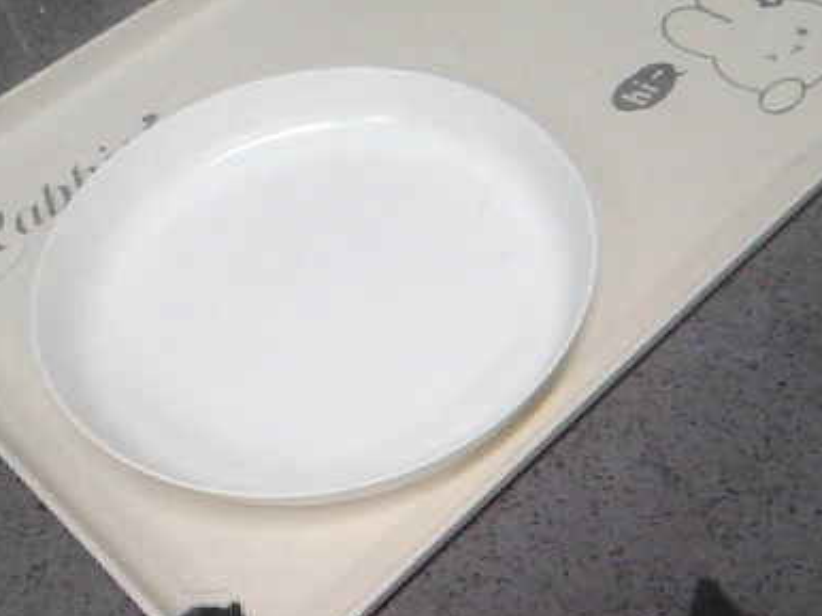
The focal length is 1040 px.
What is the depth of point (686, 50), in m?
0.410
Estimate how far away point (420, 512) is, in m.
0.308
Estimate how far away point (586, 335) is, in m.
0.339
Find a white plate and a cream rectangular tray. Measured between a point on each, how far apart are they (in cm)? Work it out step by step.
White plate: at (326, 276), depth ≈ 35.9 cm
Cream rectangular tray: at (701, 137), depth ≈ 38.3 cm
Gap across the image ≈ 14.5 cm
Depth gap = 38.3 - 35.9 = 2.4 cm
Distance = √(gap across the image² + depth gap²) = √(14.5² + 2.4²) = 14.7 cm
